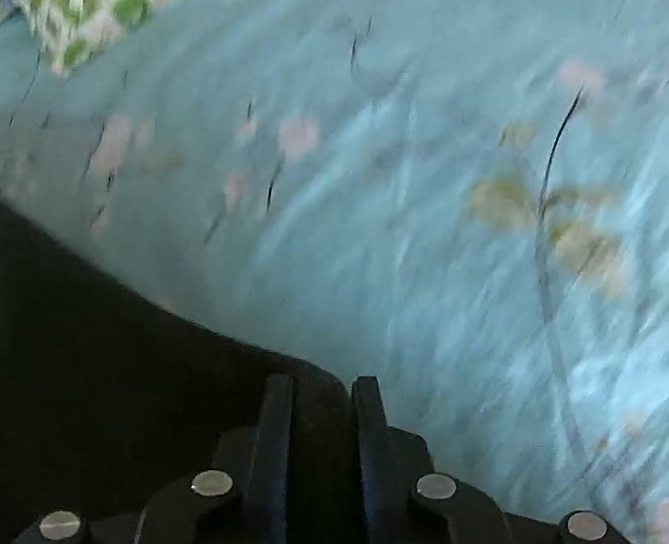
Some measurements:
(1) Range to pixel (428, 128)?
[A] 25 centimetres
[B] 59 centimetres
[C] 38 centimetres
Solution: A
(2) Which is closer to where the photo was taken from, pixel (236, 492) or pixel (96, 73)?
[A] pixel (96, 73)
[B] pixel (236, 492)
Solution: B
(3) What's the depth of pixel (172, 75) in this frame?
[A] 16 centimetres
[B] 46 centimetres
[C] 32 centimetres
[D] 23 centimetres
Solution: C
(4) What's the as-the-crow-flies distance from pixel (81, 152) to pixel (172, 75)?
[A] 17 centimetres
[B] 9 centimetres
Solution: B
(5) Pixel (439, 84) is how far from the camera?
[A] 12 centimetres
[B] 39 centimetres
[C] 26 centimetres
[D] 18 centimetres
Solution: C
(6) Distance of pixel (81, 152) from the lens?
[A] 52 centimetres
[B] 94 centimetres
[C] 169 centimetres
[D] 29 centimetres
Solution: D
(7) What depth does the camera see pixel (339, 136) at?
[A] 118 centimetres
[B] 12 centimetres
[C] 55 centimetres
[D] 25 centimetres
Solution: D
